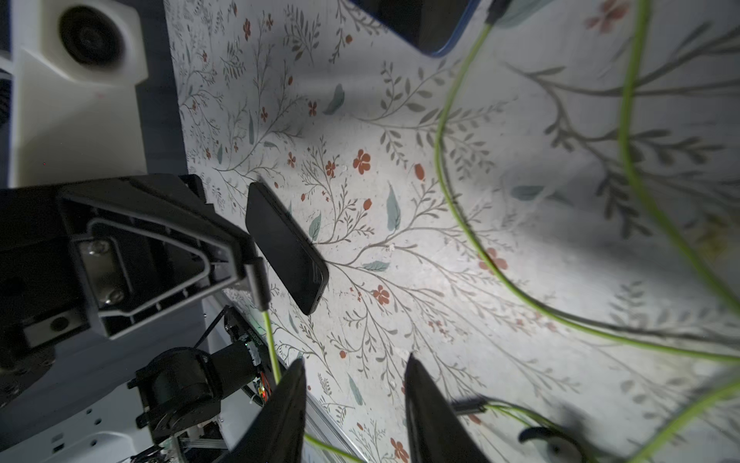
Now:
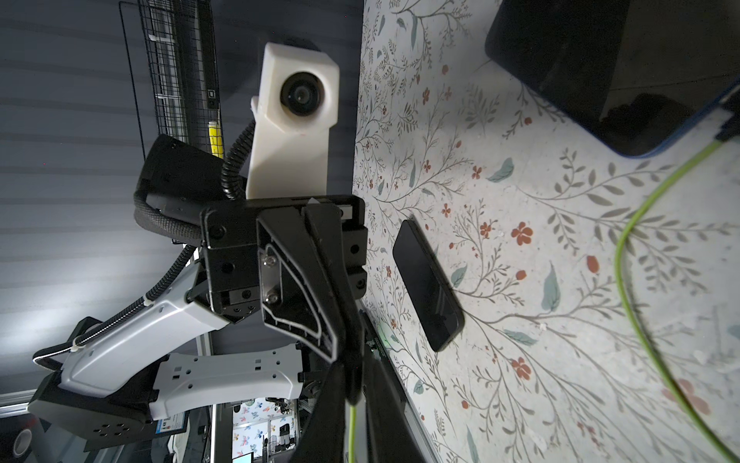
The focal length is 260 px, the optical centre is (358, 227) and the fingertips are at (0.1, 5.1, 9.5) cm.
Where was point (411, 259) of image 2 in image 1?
[266, 227]
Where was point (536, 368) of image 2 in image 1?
[392, 289]
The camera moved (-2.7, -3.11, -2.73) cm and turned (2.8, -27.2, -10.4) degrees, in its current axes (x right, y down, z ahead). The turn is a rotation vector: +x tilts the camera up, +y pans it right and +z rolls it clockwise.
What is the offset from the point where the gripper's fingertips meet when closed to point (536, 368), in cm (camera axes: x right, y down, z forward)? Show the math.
Match in image 1: (392, 289)
Lens distortion: small, but non-square pixels can throw off triangulation
Depth ≈ 18.5 cm
Right of the camera ≈ 12.7 cm
Down from the camera ≈ 9.4 cm
From the fingertips = (right, down, depth) − fingertips = (12.7, 9.4, 18.5) − (0.1, 5.1, 9.5) = (12.6, 4.3, 9.0) cm
Would closing now pinch that exact spot? no
